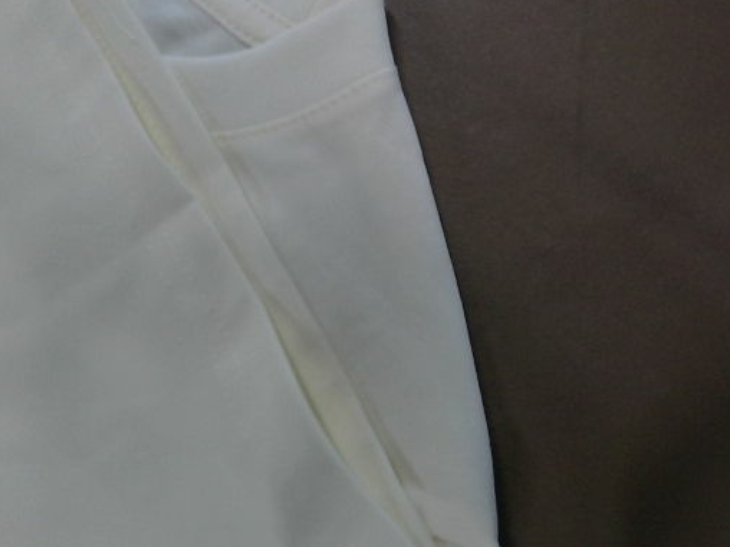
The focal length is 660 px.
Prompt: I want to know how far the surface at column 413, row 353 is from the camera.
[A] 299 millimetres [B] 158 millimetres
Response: B

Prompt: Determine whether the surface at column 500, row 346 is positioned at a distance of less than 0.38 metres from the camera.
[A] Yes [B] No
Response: A

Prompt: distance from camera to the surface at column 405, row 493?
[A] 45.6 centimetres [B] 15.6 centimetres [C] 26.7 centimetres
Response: B

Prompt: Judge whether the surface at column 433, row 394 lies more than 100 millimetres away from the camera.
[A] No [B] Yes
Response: B

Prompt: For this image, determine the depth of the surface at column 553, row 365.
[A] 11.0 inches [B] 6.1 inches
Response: B

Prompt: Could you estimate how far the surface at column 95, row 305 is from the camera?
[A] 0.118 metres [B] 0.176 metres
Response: B

